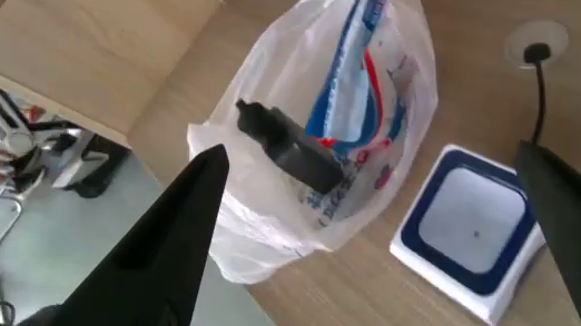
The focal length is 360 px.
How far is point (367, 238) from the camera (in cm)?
37.6
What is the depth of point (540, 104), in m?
0.36
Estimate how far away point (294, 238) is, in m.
0.34
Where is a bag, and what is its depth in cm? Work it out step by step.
Pixel: (332, 16)
Edges: (214, 258), (419, 1)
Apparent size = √((419 − 214)² + (258 − 1)²) = 329 px
Actual size ≈ 36.2 cm
Depth = focal length × actual size / apparent size = 360 × 36.2 / 329 = 39.6 cm
